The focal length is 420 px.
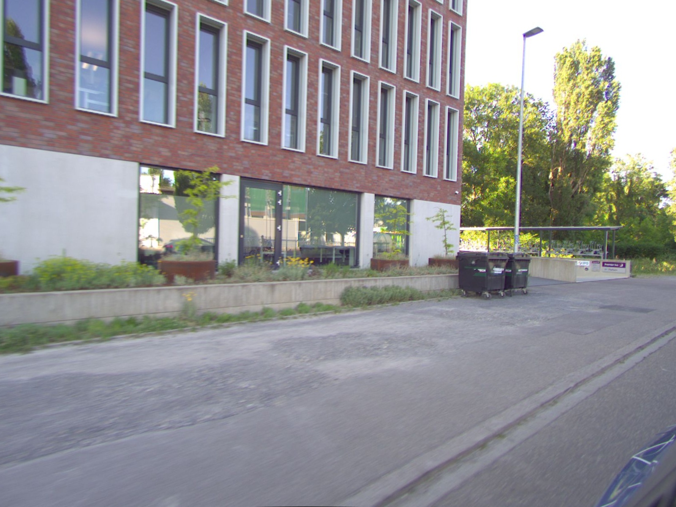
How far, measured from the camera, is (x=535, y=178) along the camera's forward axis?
5557 cm

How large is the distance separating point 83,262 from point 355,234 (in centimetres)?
905

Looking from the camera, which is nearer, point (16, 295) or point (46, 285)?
point (16, 295)

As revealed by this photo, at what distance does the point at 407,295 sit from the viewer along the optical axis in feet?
36.6

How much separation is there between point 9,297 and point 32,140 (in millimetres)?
4111

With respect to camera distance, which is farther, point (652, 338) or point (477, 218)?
point (477, 218)

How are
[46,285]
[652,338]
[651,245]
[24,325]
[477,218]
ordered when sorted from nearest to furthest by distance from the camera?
[24,325] < [46,285] < [652,338] < [477,218] < [651,245]

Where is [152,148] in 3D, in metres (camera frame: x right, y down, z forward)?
(-4.51, -2.45, 9.88)

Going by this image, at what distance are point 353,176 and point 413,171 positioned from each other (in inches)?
124

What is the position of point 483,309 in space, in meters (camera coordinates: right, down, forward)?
(3.34, 1.24, 9.97)

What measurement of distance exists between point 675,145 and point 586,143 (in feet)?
29.1

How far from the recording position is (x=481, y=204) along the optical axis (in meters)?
50.7

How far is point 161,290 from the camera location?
286 inches

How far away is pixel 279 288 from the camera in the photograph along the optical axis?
29.3ft

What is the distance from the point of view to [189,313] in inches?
292

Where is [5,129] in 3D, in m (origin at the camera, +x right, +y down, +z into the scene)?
(-6.69, -2.40, 7.98)

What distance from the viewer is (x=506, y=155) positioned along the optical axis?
52.3m

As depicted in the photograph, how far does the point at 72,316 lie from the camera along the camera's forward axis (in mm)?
6360

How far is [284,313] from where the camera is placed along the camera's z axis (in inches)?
332

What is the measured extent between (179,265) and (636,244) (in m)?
78.1

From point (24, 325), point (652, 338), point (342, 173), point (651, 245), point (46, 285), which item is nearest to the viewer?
point (24, 325)

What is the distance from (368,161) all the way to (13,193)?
10326 millimetres

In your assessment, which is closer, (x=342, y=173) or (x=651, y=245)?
(x=342, y=173)
